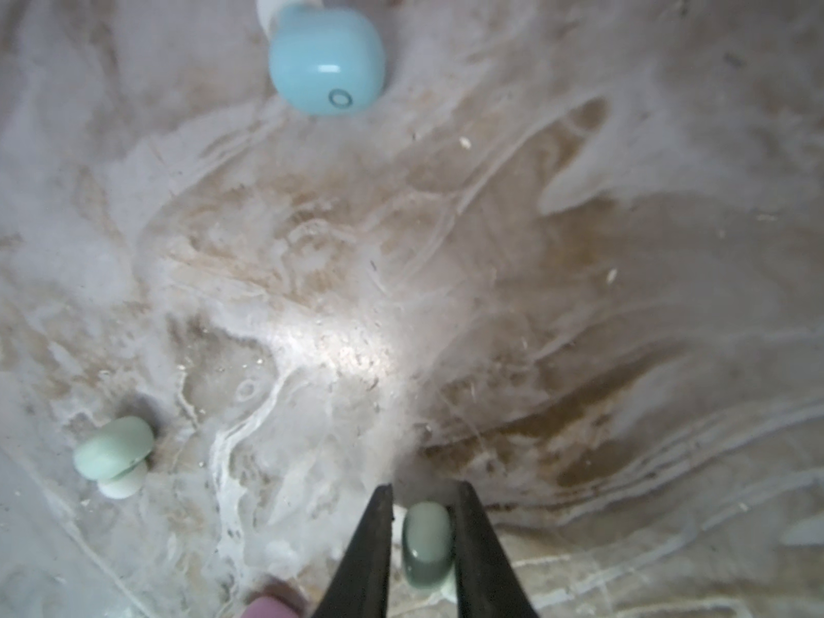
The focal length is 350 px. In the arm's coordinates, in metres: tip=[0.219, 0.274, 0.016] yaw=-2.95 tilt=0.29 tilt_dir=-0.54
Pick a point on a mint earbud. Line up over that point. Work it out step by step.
Mint earbud: at (426, 541)
Going straight down, the gripper lands at: (426, 504)
Offset right in the picture ≈ 0.002 m
Offset up in the picture ≈ -0.002 m
Picture right, in the arm's axes = (cos(yaw), sin(yaw)) = (cos(-2.95), sin(-2.95)) = (-0.982, -0.190)
Picture up, in the arm's axes = (-sin(yaw), cos(yaw)) = (0.190, -0.982)
Move = offset right * picture right + offset up * picture up = 0.002 * (-0.982, -0.190) + (-0.002) * (0.190, -0.982) = (-0.002, 0.002) m
Target = tip + move = (0.219, 0.274) + (-0.002, 0.002) = (0.217, 0.276) m
Length of the move = sqrt((-0.002)^2 + 0.002^2) = 0.003 m
Already lined up (within 0.02 m)? 0.003 < 0.02, so yes
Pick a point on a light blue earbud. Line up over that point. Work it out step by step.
Light blue earbud: at (328, 56)
Going straight down, the gripper lands at: (426, 504)
Offset right in the picture ≈ -0.015 m
Offset up in the picture ≈ 0.098 m
Picture right, in the arm's axes = (cos(yaw), sin(yaw)) = (cos(-2.95), sin(-2.95)) = (-0.982, -0.190)
Picture up, in the arm's axes = (-sin(yaw), cos(yaw)) = (0.190, -0.982)
Move = offset right * picture right + offset up * picture up = -0.015 * (-0.982, -0.190) + 0.098 * (0.190, -0.982) = (0.033, -0.093) m
Target = tip + move = (0.219, 0.274) + (0.033, -0.093) = (0.252, 0.181) m
Length of the move = sqrt(0.033^2 + (-0.093)^2) = 0.099 m
Already lined up (within 0.02 m)? 0.099 >= 0.02, so no
